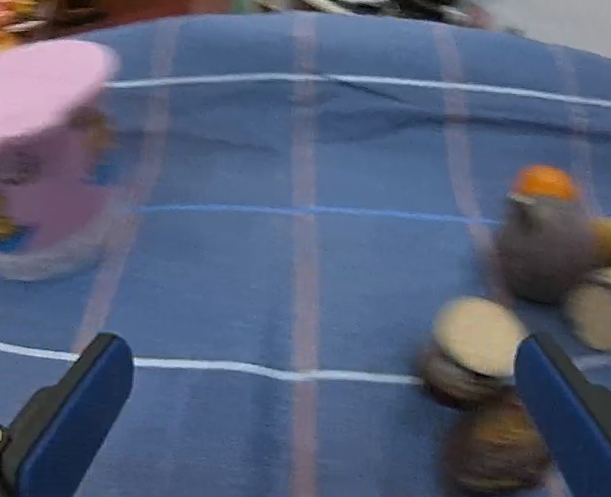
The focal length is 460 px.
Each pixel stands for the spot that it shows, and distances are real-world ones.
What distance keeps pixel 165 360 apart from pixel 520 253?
15.2 centimetres

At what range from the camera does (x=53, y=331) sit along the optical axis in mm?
173

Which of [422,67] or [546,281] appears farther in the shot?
[422,67]

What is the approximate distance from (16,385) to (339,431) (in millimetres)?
126

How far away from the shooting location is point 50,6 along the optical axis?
1.592 m

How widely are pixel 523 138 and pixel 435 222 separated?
94mm

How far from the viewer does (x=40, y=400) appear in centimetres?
7.8

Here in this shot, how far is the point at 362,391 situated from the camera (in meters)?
0.164

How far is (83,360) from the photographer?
0.307 ft

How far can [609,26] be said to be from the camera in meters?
1.005

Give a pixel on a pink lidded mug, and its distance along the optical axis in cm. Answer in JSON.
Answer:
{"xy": [15, 174], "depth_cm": 15.0}

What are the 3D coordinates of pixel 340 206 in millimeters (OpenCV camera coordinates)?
(18, -21, 235)

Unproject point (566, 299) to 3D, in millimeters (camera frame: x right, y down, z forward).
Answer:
(119, 26, 187)

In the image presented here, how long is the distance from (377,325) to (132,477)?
11.1cm

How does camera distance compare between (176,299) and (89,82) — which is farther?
(176,299)

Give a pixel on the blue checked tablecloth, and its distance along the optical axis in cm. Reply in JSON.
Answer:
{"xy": [305, 159], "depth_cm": 25.5}

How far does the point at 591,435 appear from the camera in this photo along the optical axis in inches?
2.72

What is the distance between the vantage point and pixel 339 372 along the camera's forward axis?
169 millimetres

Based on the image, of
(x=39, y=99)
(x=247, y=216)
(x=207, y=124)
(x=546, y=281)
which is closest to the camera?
(x=39, y=99)
